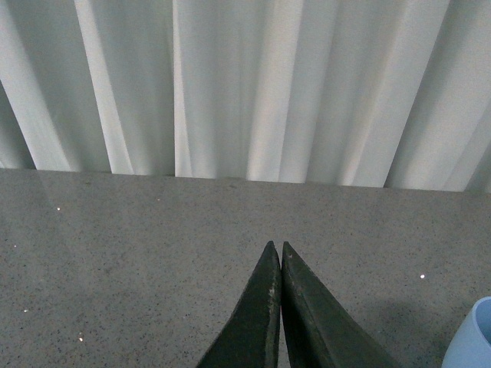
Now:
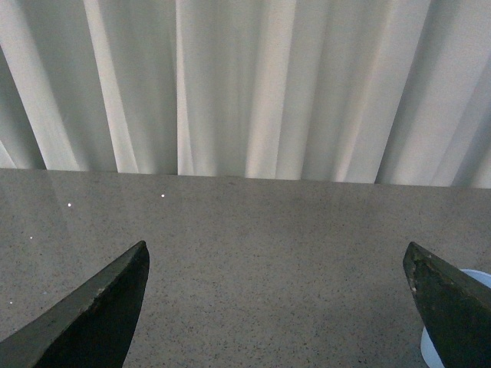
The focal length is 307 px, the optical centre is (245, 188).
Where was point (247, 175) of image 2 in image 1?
[248, 178]
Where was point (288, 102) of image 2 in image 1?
[293, 100]
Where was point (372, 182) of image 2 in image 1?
[381, 185]
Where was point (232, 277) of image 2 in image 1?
[231, 293]
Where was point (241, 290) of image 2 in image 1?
hidden
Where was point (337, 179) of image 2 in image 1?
[344, 182]
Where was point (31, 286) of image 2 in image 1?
[12, 302]
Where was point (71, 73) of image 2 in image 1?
[61, 67]
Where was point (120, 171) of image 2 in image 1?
[113, 172]
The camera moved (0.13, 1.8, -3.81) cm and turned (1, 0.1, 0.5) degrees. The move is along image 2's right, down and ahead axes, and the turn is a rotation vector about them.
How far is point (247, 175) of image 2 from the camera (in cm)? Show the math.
In image 1: (248, 178)
Lens distortion: small
With the camera's turn undone = (248, 178) rotated by (-1, -0.1, -0.5) degrees = (247, 183)
Disparity in y = 183 − 175 = 8 px, too small to triangulate
Depth by eye ≈ 69.8 cm
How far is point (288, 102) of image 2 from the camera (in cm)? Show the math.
In image 1: (293, 100)
Lens distortion: small
With the camera's turn undone = (293, 100) rotated by (-1, -0.1, -0.5) degrees = (291, 105)
Disparity in x = 291 − 288 = 3 px, too small to triangulate
Depth by eye ≈ 58.4 cm
